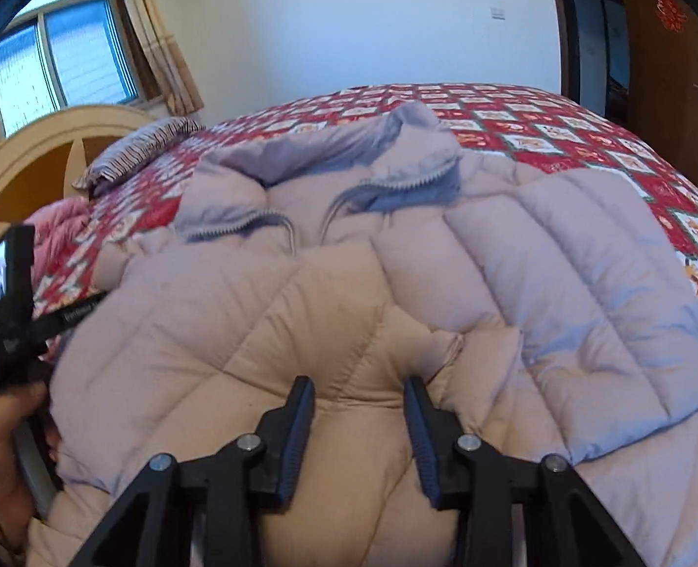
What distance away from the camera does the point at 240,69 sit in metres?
1.554

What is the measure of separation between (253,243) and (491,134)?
0.376 meters

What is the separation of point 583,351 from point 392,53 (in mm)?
2016

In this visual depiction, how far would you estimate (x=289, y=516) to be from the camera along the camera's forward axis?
0.058m

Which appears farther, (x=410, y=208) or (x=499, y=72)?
(x=499, y=72)

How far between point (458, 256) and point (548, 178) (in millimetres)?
96

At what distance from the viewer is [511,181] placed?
0.699 ft

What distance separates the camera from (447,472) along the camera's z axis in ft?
0.199

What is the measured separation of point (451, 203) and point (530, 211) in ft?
0.213

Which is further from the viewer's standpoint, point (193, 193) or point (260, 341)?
point (193, 193)

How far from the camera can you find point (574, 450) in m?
0.066

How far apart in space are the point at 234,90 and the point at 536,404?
2.256m

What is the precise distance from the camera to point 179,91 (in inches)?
53.08

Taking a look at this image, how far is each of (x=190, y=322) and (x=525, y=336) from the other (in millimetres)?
145

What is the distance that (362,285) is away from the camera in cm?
13.7

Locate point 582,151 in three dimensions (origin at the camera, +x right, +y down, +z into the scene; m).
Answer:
(0.339, -0.206, 0.312)

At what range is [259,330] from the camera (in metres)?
0.121

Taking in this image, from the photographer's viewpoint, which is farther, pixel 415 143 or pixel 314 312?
pixel 415 143

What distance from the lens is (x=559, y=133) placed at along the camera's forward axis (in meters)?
0.375

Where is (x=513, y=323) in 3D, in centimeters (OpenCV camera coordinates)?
(6.7, 1.5, 10.8)

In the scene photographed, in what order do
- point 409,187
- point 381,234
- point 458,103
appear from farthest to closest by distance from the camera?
point 458,103 > point 409,187 > point 381,234

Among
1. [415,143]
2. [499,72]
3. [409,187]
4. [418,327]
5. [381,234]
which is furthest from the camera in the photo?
[499,72]

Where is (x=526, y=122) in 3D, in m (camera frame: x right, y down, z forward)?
(0.317, -0.302, 0.423)
